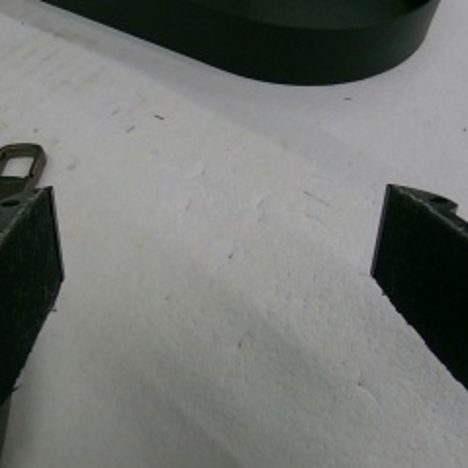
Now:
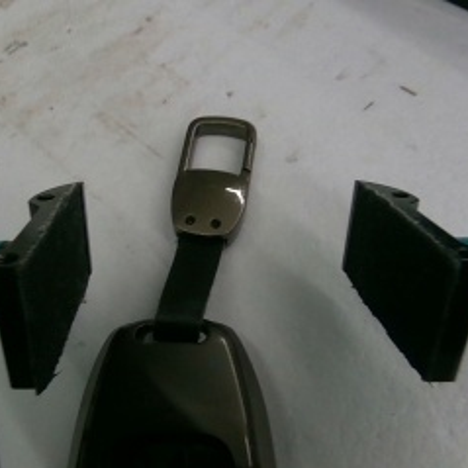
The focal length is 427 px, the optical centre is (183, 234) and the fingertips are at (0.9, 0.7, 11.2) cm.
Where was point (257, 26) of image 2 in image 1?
[62, 84]
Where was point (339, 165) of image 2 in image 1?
[105, 169]
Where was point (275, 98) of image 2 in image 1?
[67, 130]
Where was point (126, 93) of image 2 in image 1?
out of view
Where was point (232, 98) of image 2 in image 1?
[37, 133]
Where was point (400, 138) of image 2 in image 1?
[148, 147]
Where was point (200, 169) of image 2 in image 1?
[1, 177]
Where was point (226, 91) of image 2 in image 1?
[33, 128]
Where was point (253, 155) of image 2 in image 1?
[42, 166]
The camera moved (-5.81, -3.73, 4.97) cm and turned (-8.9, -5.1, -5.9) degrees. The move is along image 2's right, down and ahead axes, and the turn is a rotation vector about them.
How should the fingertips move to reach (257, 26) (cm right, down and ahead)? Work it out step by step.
Same point in image 1: (62, 84)
Lens distortion: small
Without the rotation = (62, 84) rotated by (8.9, 5.1, 5.9) degrees = (115, -2)
Disparity in x = 115 - 257 = -142 px
Pixels from centre = 115 - 183 = -68 px
Depth = (focal length * move right - pixels from centre * move ahead) / disparity = (427 * (-5.81) - (-68) * 4.97) / (-142) = (-2480.87 - (-337.96)) / (-142) = -2142.91 / (-142) = 15.1 cm
Right of the camera = (x - centre x) * depth / focal length = (257 - 183) * 15.1 / 427 = 2.6 cm
Down from the camera = (y - centre y) * depth / focal length = (26 - 234) * 15.1 / 427 = -7.4 cm
From the fingertips = (right, down, depth) - fingertips = (2.6, -7.4, 15.1) - (0.9, 0.7, 11.2) = (1.7, -8.1, 3.9) cm
If I closed now, would that point be between the fingertips? no
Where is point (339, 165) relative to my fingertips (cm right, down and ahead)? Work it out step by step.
Same point in image 1: (105, 169)
Lens distortion: small
Without the rotation = (105, 169) rotated by (8.9, 5.1, 5.9) degrees = (152, 94)
Disparity in x = 152 - 339 = -187 px
Pixels from centre = 152 - 183 = -31 px
Depth = (focal length * move right - pixels from centre * move ahead) / disparity = (427 * (-5.81) - (-31) * 4.97) / (-187) = (-2480.87 - (-154.07)) / (-187) = -2326.8 / (-187) = 12.4 cm
Right of the camera = (x - centre x) * depth / focal length = (339 - 183) * 12.4 / 427 = 4.5 cm
Down from the camera = (y - centre y) * depth / focal length = (165 - 234) * 12.4 / 427 = -2.0 cm
From the fingertips = (right, down, depth) - fingertips = (4.5, -2.0, 12.4) - (0.9, 0.7, 11.2) = (3.6, -2.7, 1.2) cm
If I closed now, would that point be between the fingertips? no
